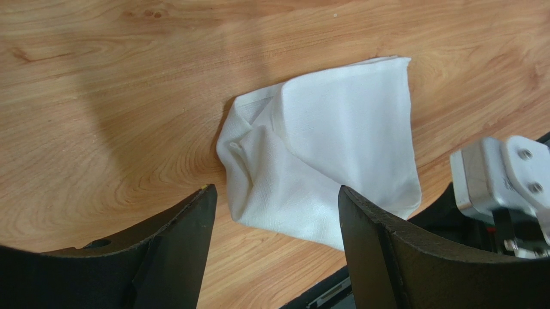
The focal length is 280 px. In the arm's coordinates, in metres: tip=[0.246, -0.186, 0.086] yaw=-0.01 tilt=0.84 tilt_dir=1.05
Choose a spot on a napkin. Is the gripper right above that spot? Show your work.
Napkin: pixel (323, 148)
Going straight down, the gripper lands at: (233, 167)
Gap right in the image ≈ 0.091 m
Gap up in the image ≈ 0.009 m
Image right, in the arm's axes = (cos(yaw), sin(yaw)) = (cos(-0.01), sin(-0.01)) = (1.000, -0.010)
Image up, in the arm's axes = (-sin(yaw), cos(yaw)) = (0.010, 1.000)
Move = gap right · image right + gap up · image up = 0.091 · (1.000, -0.010) + 0.009 · (0.010, 1.000) = (0.091, 0.008) m
Goal = tip + move = (0.246, -0.186) + (0.091, 0.008) = (0.337, -0.178) m
Length of the move = √(0.091² + 0.008²) = 0.091 m
Lined up (within 0.02 m)? 0.091 ≥ 0.02, so no
